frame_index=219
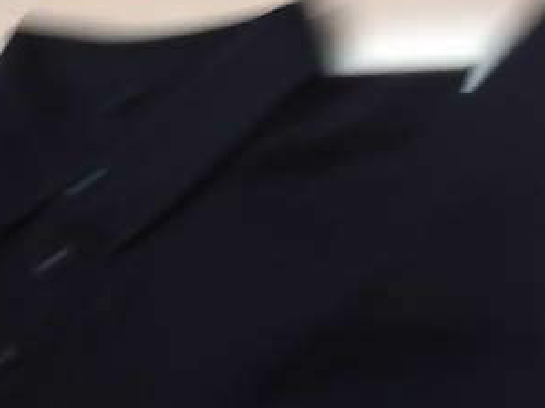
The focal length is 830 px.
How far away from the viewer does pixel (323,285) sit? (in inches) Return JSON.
{"answer_in": 11.0}
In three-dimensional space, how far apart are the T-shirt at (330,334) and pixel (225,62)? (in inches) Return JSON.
{"answer_in": 6.1}
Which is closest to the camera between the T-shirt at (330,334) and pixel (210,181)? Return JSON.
{"answer": "T-shirt at (330,334)"}
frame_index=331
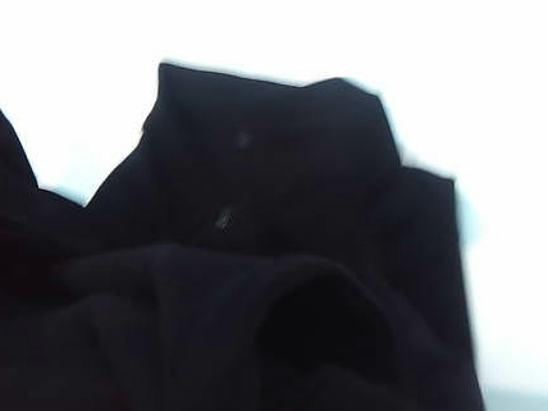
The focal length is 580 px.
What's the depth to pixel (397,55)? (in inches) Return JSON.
{"answer_in": 13.8}
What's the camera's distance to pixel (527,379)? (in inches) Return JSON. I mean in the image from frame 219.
{"answer_in": 9.2}
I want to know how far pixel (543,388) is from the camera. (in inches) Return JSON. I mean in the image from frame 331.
{"answer_in": 10.4}
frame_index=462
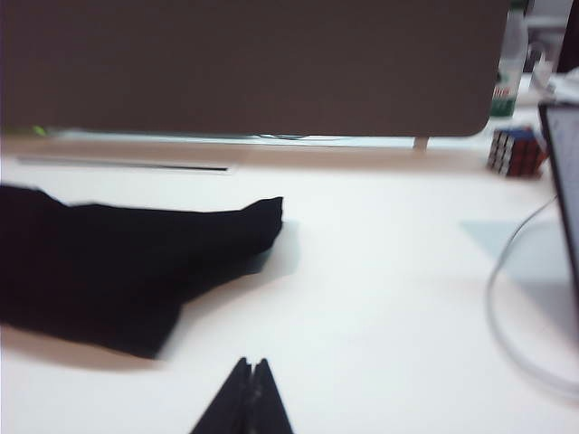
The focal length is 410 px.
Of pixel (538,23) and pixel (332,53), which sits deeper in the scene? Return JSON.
{"answer": "pixel (538,23)"}
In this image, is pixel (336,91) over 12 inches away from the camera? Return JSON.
{"answer": true}
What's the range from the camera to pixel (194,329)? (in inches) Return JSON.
{"answer_in": 13.4}
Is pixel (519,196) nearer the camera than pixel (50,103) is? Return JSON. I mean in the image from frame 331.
{"answer": true}
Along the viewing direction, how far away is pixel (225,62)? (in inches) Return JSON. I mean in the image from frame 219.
{"answer_in": 14.7}
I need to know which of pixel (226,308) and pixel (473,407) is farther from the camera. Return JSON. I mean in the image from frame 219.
{"answer": "pixel (226,308)"}
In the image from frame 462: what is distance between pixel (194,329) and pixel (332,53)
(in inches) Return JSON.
{"answer_in": 19.3}
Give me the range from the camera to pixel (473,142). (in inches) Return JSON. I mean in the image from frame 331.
{"answer_in": 12.2}
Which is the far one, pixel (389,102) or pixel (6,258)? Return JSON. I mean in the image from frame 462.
{"answer": "pixel (389,102)"}
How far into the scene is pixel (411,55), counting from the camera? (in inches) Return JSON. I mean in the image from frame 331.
{"answer_in": 13.6}
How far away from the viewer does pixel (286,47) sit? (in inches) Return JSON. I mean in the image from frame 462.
{"answer_in": 25.9}
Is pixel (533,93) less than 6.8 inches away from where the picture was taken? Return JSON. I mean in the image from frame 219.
{"answer": false}
